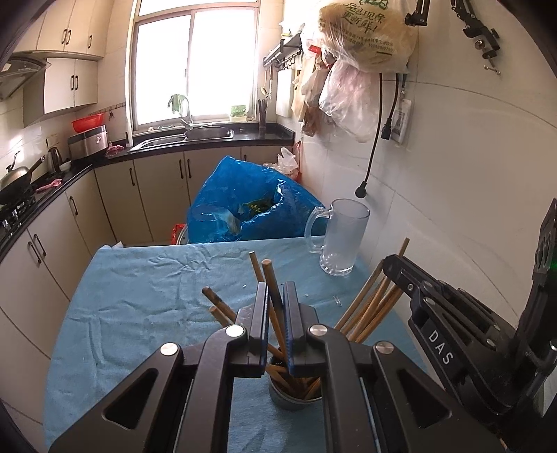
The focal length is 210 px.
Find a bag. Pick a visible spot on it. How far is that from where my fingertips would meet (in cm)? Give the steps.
Where the fingertips would meet: pixel (275, 289), depth ≈ 13.1 cm
Bag: pixel (246, 200), depth ≈ 77.0 cm
Forward = object depth - fingertip depth = 77.0 - 13.1 = 63.9 cm
Right of the fingertips ≈ -10.8 cm
Down from the fingertips ≈ -15.4 cm
Straight-line distance = √(forward² + right² + down²) = √(63.9² + (-10.8)² + (-15.4)²) = 66.6 cm
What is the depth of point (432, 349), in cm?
6.6
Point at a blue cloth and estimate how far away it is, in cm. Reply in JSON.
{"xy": [138, 299], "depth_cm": 34.9}
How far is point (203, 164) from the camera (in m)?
1.264
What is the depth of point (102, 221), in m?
1.212
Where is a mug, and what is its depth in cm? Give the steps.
Pixel: (333, 250)
Edge pixels: (322, 268), (344, 198)
Span in pixels = √((344 - 322)² + (268 - 198)²) = 73 px
Real span ≈ 16.0 cm
Depth = focal length × real span / span in pixels = 210 × 16.0 / 73 = 46.0 cm
